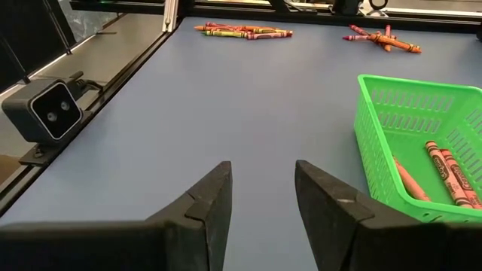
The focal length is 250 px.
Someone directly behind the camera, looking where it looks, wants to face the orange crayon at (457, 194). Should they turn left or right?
right

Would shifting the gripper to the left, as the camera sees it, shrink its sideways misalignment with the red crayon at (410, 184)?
no

